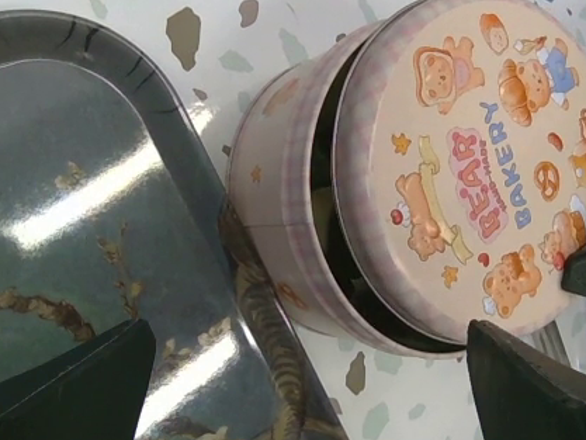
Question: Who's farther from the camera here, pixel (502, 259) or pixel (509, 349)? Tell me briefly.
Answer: That's pixel (502, 259).

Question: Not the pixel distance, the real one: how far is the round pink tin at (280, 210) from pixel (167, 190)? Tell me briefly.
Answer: Roughly 0.052 m.

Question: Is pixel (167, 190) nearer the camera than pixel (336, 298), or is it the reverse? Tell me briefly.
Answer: Pixel (336, 298), by the look of it.

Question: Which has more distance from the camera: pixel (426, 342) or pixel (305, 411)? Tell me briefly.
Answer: That's pixel (305, 411).

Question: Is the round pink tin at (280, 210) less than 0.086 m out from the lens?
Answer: no

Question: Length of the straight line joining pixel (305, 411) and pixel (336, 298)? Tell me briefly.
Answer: Best guess: 0.079 m.

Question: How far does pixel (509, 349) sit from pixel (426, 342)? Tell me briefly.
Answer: My estimate is 0.086 m.

